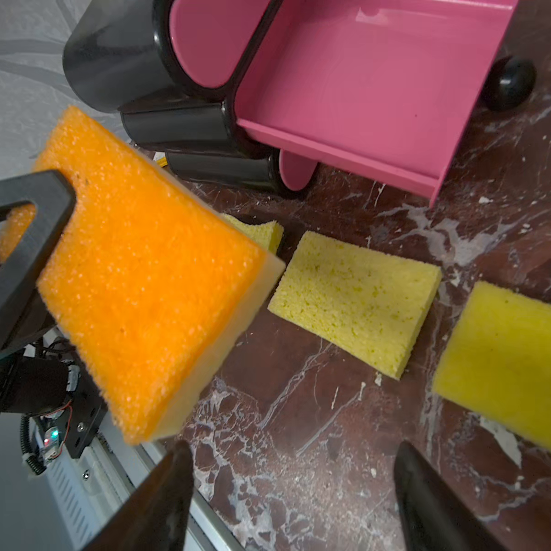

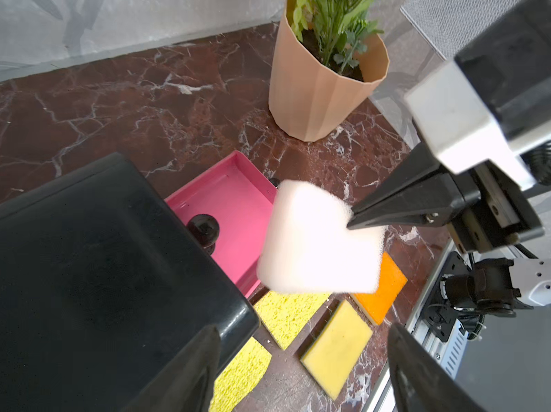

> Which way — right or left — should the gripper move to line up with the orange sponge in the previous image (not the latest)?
left
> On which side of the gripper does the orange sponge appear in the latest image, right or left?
right
